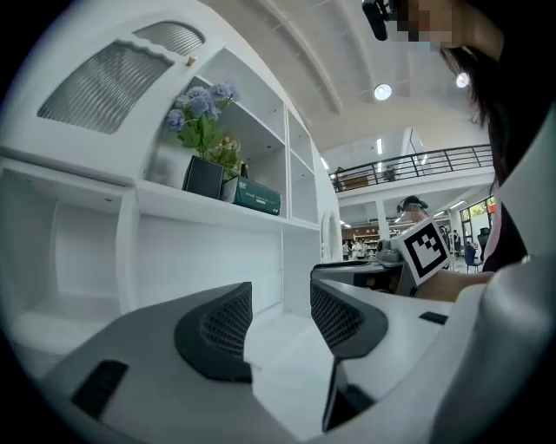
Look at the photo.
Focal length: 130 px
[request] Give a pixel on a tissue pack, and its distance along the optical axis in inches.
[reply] (258, 197), 13.2 inches
